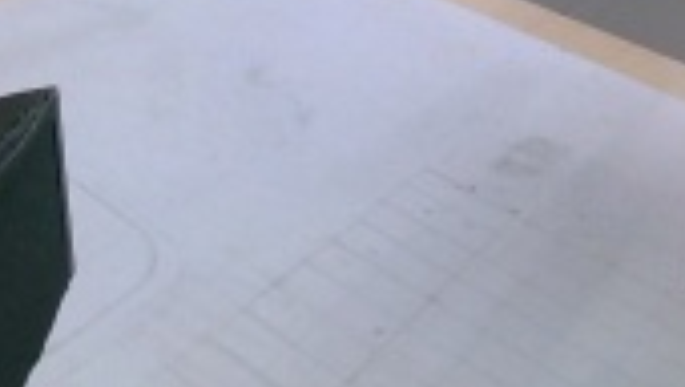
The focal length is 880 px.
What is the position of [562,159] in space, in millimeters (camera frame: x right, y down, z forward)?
(113, -19, 461)

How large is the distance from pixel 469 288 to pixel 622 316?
2.49 inches

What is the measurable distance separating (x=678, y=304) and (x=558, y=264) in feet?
0.169

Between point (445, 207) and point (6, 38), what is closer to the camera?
point (445, 207)

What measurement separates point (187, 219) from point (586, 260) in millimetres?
175

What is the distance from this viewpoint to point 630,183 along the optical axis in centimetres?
45.5

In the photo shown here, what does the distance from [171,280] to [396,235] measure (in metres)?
0.102

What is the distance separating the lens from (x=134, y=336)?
31.1 centimetres

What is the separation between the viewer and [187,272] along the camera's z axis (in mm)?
342

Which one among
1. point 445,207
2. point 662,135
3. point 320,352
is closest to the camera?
point 320,352

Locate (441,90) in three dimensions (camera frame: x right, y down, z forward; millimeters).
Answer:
(56, -59, 498)

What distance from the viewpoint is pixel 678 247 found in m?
0.417

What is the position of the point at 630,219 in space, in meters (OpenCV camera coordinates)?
(0.137, 0.012, 0.428)

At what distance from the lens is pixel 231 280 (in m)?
0.342

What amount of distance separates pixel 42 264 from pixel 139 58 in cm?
38.9

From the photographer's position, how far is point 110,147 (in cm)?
39.8

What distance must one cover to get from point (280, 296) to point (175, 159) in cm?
9.6

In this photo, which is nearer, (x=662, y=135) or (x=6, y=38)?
(x=6, y=38)

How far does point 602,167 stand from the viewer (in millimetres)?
461

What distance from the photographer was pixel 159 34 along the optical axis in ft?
1.612

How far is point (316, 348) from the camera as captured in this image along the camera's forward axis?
323 millimetres

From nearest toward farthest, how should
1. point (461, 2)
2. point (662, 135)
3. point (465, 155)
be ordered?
1. point (465, 155)
2. point (662, 135)
3. point (461, 2)

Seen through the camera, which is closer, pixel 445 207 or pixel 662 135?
pixel 445 207
